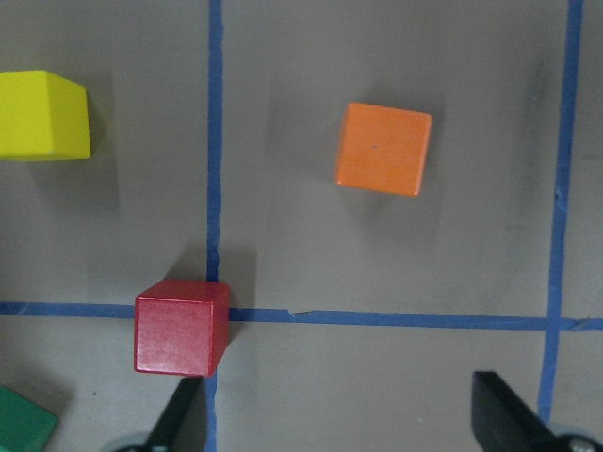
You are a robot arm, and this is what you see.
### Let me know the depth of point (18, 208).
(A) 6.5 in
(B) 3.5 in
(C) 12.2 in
C

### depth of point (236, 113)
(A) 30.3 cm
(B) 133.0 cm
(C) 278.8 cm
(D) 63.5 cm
A

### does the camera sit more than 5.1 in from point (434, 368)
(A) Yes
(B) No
A

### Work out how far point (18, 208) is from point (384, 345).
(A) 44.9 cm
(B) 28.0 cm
B

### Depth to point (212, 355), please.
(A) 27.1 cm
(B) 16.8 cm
A

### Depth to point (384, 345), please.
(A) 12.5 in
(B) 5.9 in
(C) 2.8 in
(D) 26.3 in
A

